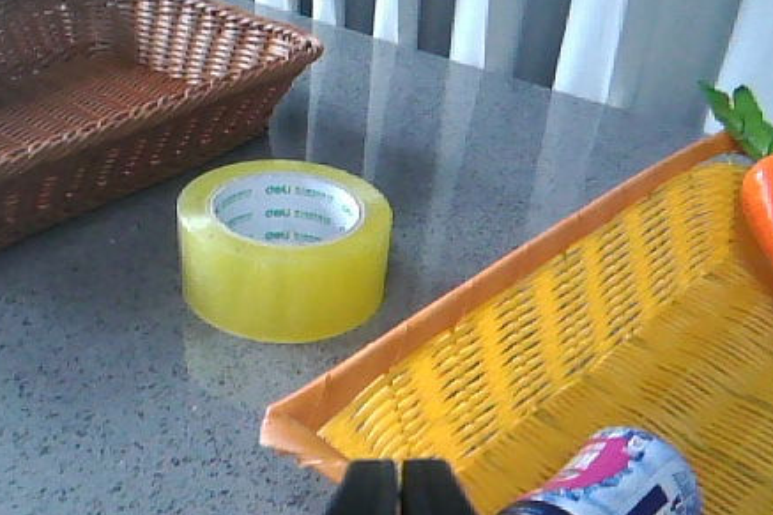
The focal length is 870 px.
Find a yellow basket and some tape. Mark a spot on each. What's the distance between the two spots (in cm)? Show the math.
Yellow basket: pixel (641, 314), depth: about 45.9 cm
Tape: pixel (275, 250), depth: about 42.0 cm
Offset across the image: about 19.0 cm
Depth offset = 45.9 - 42.0 = 3.9 cm
Distance = sqrt(offset across the image^2 + depth offset^2) = sqrt(19.0^2 + 3.9^2) = 19.4 cm
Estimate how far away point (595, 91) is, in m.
0.773
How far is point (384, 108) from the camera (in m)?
0.703
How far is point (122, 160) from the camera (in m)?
0.514
